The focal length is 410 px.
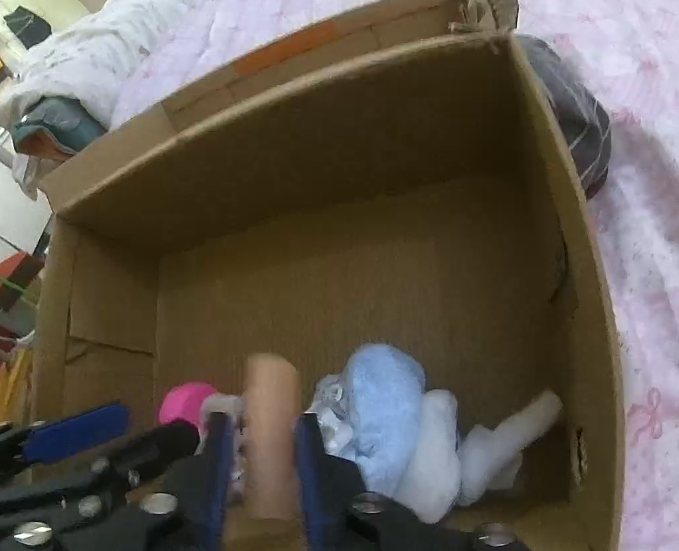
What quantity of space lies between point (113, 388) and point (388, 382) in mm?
197

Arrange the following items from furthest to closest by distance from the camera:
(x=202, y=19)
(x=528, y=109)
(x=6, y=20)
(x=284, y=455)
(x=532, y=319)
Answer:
(x=6, y=20) > (x=202, y=19) > (x=532, y=319) > (x=528, y=109) > (x=284, y=455)

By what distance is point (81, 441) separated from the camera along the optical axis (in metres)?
0.152

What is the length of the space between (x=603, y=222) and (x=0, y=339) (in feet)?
6.252

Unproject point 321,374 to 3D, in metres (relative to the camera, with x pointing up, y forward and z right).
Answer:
(-0.056, 0.227, -0.010)

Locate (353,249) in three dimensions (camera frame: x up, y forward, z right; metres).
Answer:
(0.015, 0.246, 0.008)

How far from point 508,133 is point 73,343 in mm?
283

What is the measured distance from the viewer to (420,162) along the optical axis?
0.212 metres

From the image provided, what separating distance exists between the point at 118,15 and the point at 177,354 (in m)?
0.714

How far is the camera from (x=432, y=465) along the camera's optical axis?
13.8cm

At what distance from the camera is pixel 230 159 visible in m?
0.200

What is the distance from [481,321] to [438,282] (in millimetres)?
32

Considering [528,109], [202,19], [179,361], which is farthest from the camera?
[202,19]

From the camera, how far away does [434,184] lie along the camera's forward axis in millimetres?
233

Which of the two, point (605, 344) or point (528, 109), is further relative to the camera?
point (528, 109)

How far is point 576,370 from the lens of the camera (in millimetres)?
138

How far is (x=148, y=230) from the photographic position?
0.855 feet

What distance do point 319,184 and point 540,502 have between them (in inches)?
7.85

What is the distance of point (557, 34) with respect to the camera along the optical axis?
1.027 feet

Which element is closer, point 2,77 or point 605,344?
point 605,344

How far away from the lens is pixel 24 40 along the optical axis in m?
2.020

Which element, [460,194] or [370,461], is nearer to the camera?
[370,461]

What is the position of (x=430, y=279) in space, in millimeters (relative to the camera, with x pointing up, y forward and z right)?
(-1, 222, 50)
